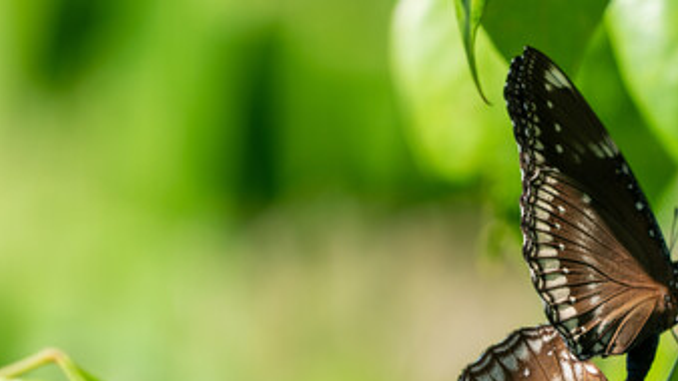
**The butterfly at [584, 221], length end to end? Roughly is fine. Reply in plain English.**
The maximum extent of the butterfly at [584, 221] is roughly 2in.

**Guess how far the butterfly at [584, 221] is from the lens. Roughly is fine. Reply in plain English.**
The picture puts the butterfly at [584, 221] at a depth of 12in.

